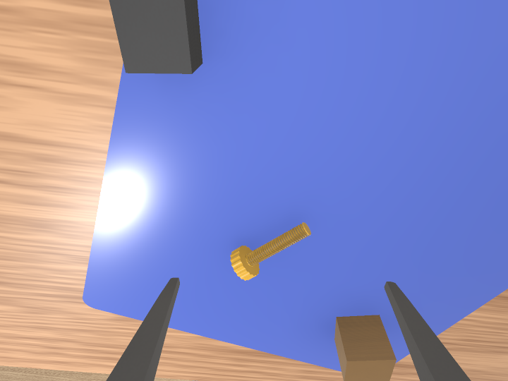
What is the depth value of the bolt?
Roughly 16.0 cm from the viewpoint.
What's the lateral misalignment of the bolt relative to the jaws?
Probably 1.6 cm left.
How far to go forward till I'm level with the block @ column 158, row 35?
Around 1.9 cm forward.
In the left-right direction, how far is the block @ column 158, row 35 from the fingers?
It's 4.4 cm left.
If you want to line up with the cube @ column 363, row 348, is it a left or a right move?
For the cube @ column 363, row 348, it's right.
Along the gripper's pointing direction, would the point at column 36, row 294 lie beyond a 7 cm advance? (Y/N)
N
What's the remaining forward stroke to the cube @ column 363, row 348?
Roughly 1.5 cm ahead of the tips.
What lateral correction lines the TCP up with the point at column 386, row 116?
About 4.6 cm right, I think.
